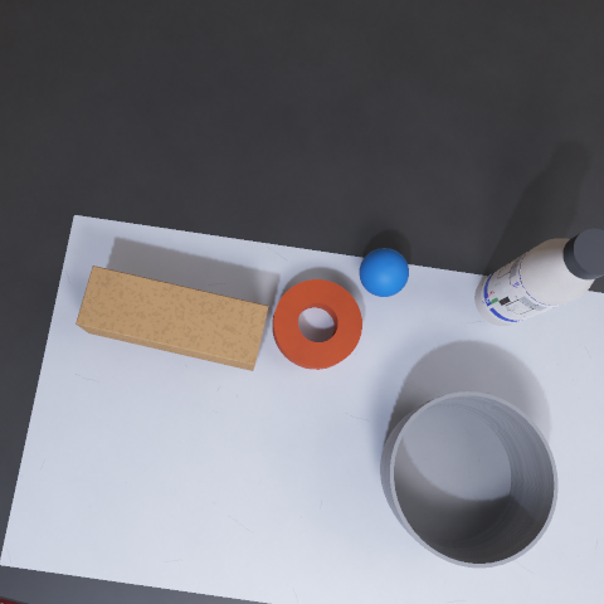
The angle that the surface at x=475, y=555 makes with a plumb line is 5 degrees.
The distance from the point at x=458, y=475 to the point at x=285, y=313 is 18.6 cm.
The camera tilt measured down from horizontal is 77 degrees.
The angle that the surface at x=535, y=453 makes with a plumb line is 5 degrees.
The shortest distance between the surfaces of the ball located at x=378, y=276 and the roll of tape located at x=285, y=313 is 1.3 cm.
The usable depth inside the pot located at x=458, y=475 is 5.6 cm.
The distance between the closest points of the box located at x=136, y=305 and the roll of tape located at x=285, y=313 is 0.6 cm.
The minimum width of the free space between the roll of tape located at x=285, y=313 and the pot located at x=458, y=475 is 6.3 cm.
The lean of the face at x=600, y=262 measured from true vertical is 90 degrees.
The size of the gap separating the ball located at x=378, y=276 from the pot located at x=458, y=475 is 8.8 cm.
